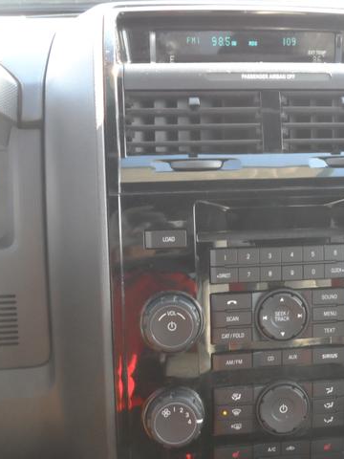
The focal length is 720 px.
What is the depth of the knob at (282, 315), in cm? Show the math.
Opposite edges: (256, 314), (308, 314)
Actual size ≈ 4.3 cm
Apparent size = 308 − 256 = 52 px
Distance from the camera = focal length × actual size ÷ apparent size = 720 × 4.3 ÷ 52 = 59.5 cm
